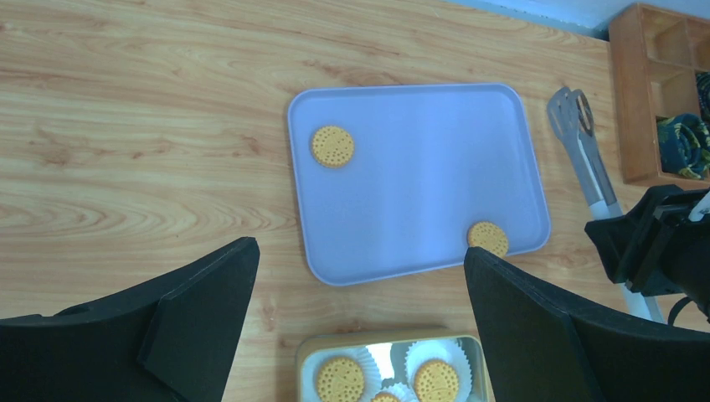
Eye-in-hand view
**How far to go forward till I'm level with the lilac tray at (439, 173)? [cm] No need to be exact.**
23 centimeters

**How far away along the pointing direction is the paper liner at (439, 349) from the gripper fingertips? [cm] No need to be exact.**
4 centimeters

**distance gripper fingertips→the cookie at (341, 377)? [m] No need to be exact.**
0.26 meters

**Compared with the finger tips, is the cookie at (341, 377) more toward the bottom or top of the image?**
bottom

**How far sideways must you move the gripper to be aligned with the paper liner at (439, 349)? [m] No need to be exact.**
0.08 meters right

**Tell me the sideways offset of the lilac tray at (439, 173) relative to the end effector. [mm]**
92 millimeters right

